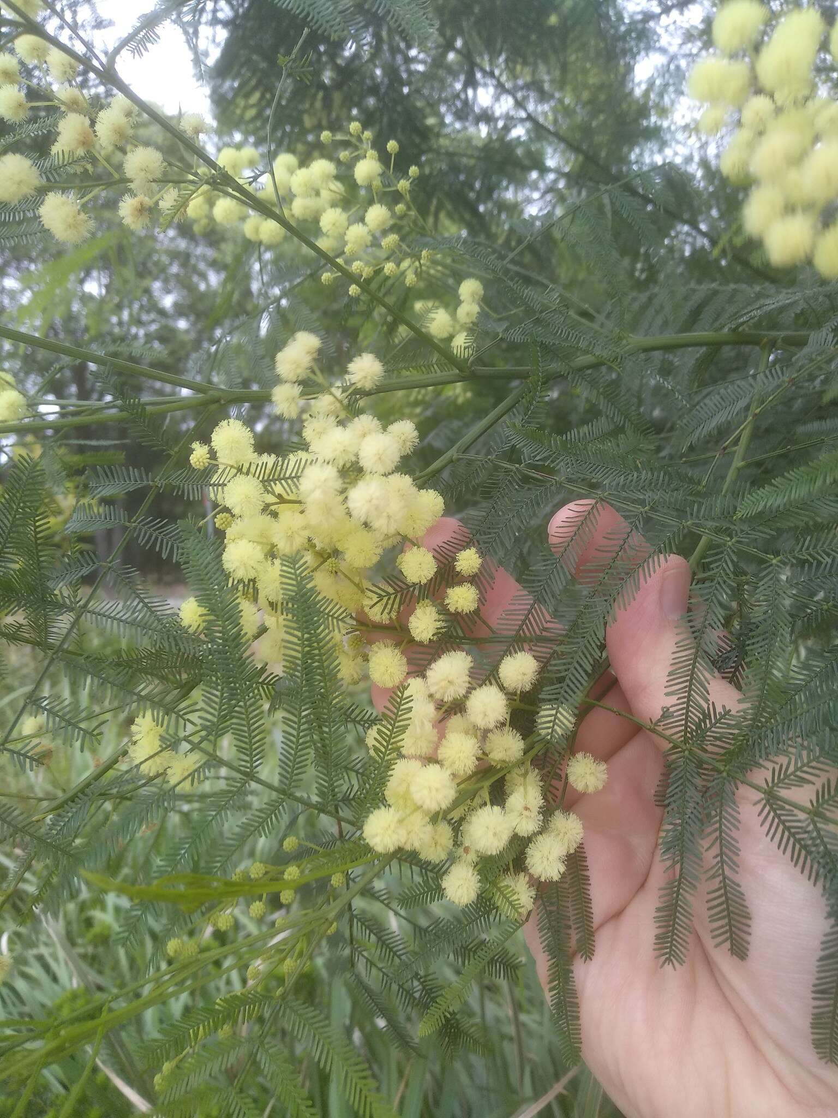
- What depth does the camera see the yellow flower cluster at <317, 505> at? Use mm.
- 195 millimetres
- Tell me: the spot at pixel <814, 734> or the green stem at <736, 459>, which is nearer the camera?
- the spot at pixel <814, 734>
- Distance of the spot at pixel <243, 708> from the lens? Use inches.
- 7.5 inches
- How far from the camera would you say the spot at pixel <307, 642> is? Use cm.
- 18.2 centimetres
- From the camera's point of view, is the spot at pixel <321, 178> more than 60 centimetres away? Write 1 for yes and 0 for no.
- 0
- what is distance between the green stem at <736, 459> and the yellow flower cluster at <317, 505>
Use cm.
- 11.3 centimetres
